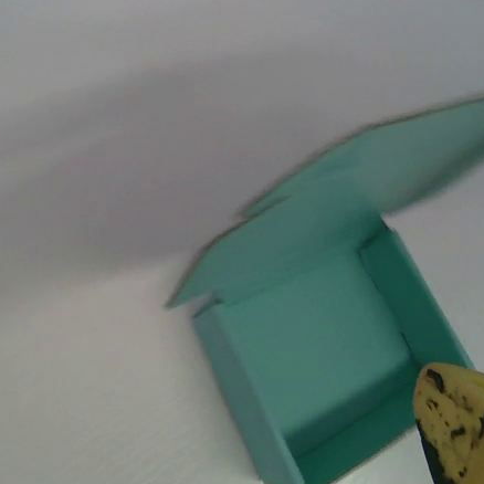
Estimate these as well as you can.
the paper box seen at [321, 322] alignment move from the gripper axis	right by 8 centimeters, then down by 12 centimeters
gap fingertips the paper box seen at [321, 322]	22 centimeters
